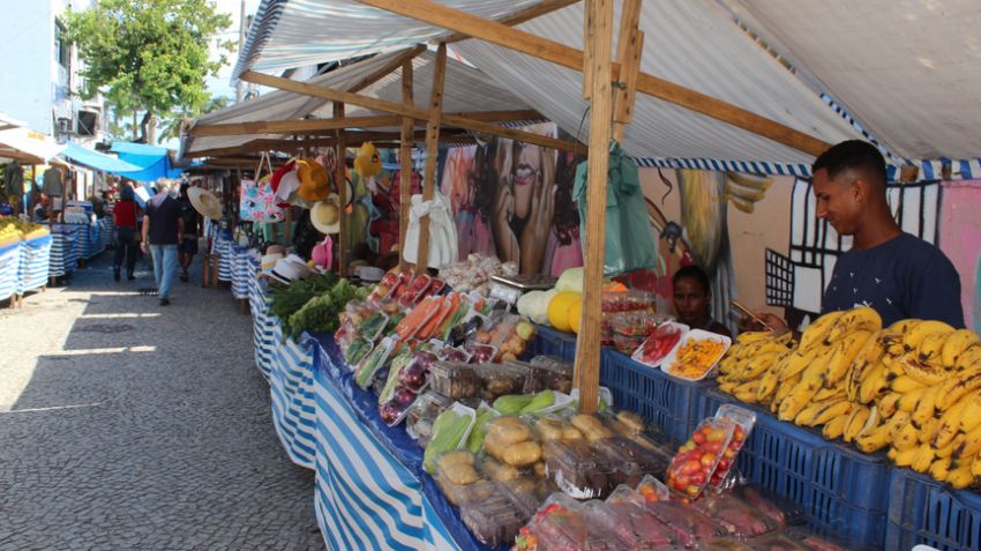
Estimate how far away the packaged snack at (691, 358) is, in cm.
275.2
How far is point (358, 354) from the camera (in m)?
4.445
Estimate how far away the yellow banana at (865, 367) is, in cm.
205.1
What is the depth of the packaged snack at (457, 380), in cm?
330.7
